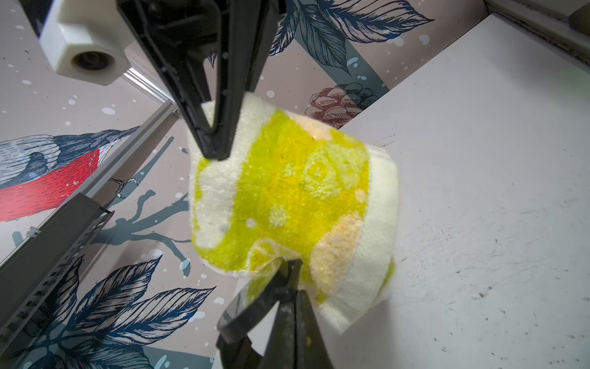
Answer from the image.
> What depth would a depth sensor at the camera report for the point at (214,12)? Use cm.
9
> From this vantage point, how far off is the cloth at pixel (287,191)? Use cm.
10
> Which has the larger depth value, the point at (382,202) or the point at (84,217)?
point at (84,217)
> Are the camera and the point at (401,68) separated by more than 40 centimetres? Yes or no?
Yes
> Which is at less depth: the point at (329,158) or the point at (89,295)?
point at (329,158)
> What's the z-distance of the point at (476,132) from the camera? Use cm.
28
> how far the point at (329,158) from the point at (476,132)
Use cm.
30
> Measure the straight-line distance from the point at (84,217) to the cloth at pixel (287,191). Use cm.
43
